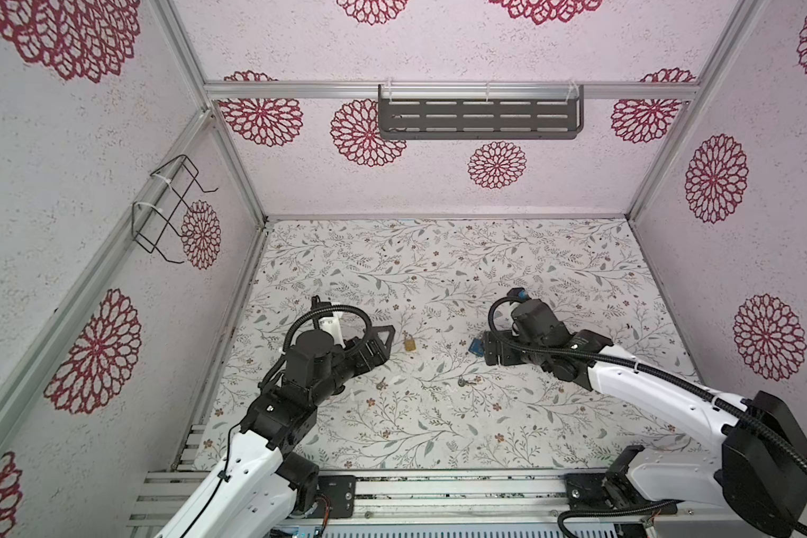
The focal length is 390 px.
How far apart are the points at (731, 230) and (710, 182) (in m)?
0.136
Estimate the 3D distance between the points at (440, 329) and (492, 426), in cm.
25.6
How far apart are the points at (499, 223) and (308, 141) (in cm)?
60.5
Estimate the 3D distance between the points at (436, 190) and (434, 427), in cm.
68.1
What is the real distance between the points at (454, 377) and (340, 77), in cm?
75.8
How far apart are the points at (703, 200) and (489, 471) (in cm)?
82.2
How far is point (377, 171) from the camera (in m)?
1.155
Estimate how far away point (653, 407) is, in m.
0.512
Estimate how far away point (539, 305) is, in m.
0.649
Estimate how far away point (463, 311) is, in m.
1.022
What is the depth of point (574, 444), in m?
0.819
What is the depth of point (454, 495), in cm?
76.8
